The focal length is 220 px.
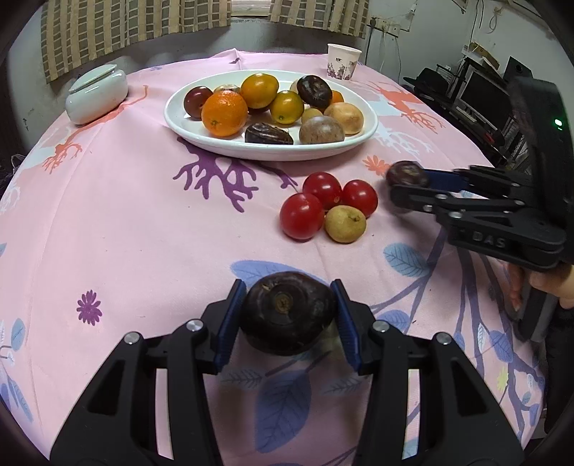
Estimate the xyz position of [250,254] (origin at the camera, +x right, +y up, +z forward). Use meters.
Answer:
(-0.023, -0.017, 0.140)

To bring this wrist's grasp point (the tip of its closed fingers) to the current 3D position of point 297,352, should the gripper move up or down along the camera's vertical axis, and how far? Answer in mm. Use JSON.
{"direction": "down", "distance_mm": 27}

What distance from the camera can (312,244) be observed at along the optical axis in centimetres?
14.9

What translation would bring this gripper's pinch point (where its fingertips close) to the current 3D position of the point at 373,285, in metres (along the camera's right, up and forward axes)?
(0.058, -0.004, 0.006)

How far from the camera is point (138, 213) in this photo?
14.7 centimetres

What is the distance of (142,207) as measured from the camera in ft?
0.494

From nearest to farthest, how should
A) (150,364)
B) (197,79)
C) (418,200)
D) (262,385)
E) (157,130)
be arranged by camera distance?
(150,364) → (262,385) → (418,200) → (157,130) → (197,79)

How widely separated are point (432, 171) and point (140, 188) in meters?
0.258

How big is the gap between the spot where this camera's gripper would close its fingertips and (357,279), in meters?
0.048

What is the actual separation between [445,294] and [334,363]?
0.106 meters

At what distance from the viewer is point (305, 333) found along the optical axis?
9.2cm

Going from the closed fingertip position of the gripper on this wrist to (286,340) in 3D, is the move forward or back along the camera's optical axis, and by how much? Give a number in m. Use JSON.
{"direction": "back", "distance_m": 0.039}

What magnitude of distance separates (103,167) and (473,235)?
1.050ft

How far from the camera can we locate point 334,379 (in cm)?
9.8

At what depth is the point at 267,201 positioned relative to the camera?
0.545 feet

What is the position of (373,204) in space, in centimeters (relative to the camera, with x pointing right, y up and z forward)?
(6.5, 1.7, 15.5)

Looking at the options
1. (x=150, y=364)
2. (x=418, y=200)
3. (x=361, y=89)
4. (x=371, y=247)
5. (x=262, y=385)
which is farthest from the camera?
(x=361, y=89)

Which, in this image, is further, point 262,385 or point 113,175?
point 113,175

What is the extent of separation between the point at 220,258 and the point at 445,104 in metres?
1.286

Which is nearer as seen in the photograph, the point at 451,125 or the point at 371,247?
the point at 371,247

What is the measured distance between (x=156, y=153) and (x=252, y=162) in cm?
10.3

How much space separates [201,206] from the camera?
158 millimetres

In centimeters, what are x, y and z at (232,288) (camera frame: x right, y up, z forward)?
(-2.8, -3.1, 10.7)

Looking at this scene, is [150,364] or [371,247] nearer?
[150,364]

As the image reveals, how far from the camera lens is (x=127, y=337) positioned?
0.062m

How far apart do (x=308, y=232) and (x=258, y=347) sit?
76mm

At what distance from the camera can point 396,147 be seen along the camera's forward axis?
244mm
